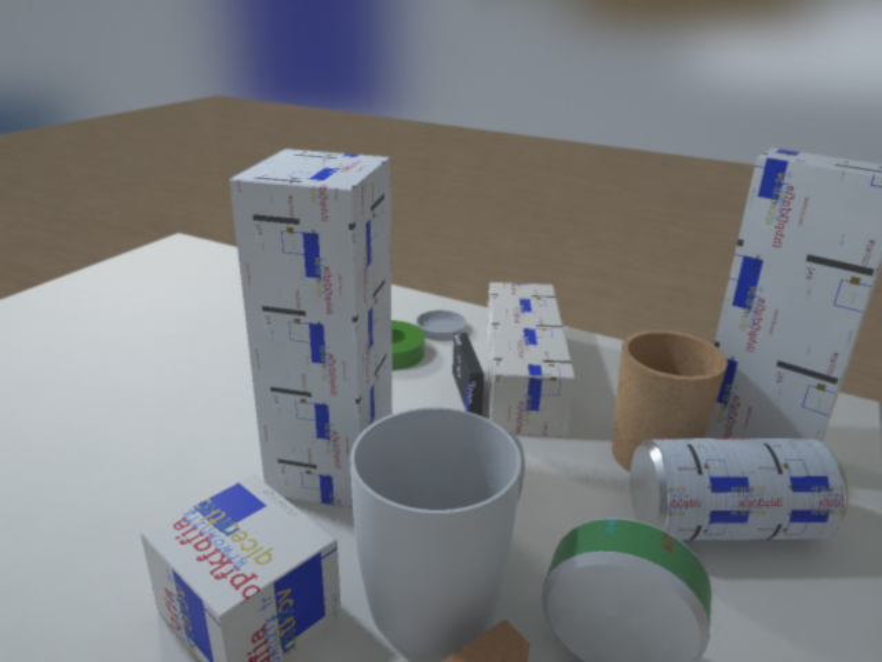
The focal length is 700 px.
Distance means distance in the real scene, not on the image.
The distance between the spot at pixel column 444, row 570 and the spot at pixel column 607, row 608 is 87 millimeters.
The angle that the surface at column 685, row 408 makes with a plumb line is 3 deg.
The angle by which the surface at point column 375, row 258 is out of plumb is 0 deg.
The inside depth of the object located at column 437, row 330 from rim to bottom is 9 millimeters.
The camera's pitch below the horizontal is 27 deg.
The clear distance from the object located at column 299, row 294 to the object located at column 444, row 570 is 47 millimeters.
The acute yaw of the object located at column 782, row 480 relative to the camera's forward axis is 87 deg.
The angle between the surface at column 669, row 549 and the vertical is 68 deg.
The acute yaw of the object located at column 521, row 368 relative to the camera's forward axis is 2 deg.
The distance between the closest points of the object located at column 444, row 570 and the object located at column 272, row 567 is 10 millimeters.
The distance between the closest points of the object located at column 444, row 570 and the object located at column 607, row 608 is 23 millimeters.
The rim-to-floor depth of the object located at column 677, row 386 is 90 millimeters.
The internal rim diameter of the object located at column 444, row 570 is 86 millimeters.
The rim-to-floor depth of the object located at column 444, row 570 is 106 millimeters.
